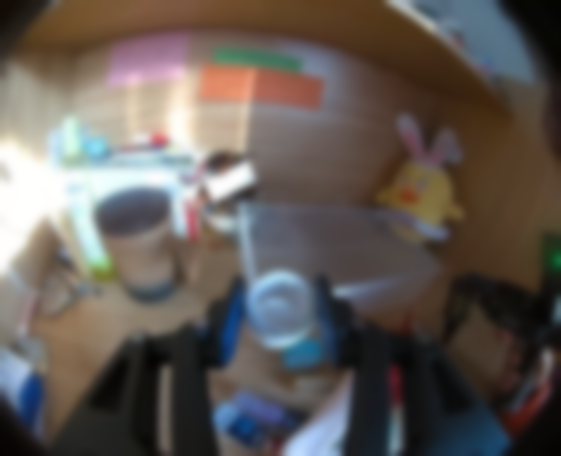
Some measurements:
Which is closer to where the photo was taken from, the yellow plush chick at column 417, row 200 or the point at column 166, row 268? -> the point at column 166, row 268
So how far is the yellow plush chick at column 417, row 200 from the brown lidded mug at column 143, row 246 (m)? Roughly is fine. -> around 0.44 metres
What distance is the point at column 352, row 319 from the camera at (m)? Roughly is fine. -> around 0.08 metres
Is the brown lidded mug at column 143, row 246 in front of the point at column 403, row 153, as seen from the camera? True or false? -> true
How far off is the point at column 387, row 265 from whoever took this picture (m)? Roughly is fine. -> around 0.34 metres
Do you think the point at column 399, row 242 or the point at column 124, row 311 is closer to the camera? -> the point at column 124, row 311
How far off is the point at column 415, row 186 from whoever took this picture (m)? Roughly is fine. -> around 0.36 metres
